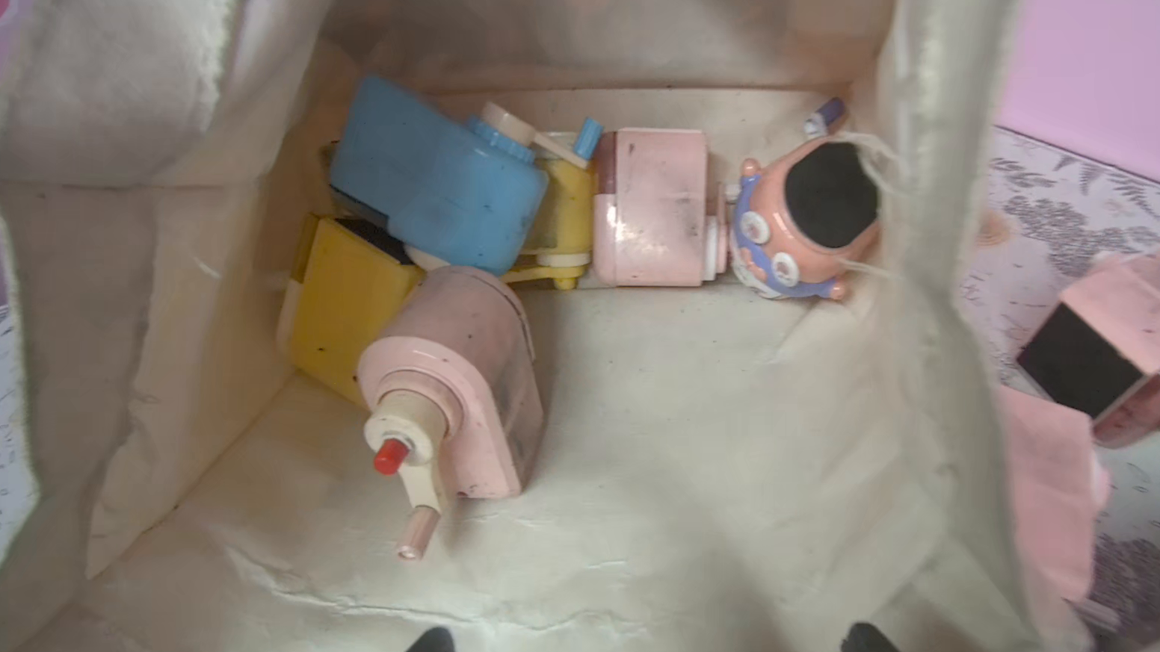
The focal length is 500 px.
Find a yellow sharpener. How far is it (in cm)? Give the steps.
Location: (357, 275)
Opposite edges: (308, 373), (375, 225)
Size in pixels = √((375 − 308)² + (373 − 225)²) = 162 px
Physical size ≈ 8.5 cm
Depth = focal length × physical size / size in pixels = 500 × 8.5 / 162 = 26.2 cm
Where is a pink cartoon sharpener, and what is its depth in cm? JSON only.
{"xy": [1159, 334], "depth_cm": 21.5}
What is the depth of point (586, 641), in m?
0.198
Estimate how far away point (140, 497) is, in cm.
18.3
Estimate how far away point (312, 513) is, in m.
0.234
